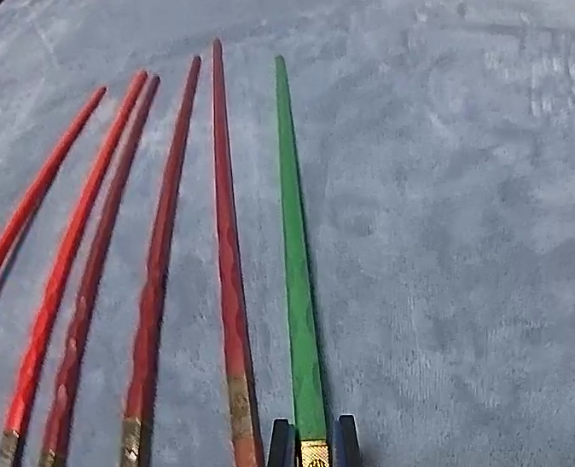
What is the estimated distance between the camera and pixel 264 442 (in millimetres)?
144

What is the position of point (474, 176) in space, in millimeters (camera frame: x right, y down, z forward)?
(68, -22, 185)

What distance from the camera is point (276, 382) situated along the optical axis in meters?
0.155

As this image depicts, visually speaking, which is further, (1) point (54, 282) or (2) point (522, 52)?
(2) point (522, 52)

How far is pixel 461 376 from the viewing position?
14.1cm

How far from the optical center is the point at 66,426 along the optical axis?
0.526 ft

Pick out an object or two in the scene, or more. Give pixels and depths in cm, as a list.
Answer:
- green chopstick (294, 245): 17.9 cm

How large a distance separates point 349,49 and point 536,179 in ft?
0.391

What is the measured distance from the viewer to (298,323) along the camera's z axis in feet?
0.513

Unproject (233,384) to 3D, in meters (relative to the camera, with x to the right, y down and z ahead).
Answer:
(-0.017, 0.045, 0.155)

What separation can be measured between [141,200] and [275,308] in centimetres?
8.5

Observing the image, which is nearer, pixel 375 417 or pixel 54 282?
pixel 375 417

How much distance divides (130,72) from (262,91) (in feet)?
0.316

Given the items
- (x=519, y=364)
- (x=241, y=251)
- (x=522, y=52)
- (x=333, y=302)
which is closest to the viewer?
(x=519, y=364)

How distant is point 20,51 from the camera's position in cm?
37.6

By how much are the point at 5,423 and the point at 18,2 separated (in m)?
0.477

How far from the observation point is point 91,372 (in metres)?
0.173

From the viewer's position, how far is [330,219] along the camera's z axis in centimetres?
18.8
